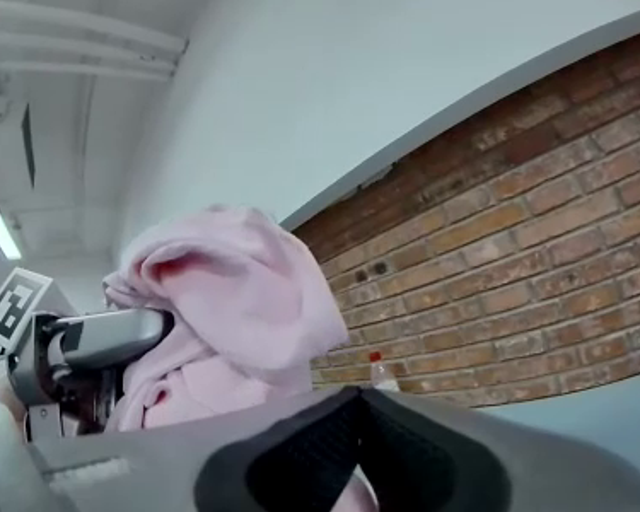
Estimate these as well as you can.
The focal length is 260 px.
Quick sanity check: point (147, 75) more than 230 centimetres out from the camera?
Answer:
no
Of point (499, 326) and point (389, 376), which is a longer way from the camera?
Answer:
point (389, 376)
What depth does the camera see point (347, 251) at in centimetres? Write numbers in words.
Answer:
seventy-seven centimetres
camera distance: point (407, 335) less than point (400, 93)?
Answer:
no
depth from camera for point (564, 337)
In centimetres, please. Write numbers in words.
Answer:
thirty-nine centimetres
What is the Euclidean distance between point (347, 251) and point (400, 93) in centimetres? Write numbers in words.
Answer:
forty-five centimetres
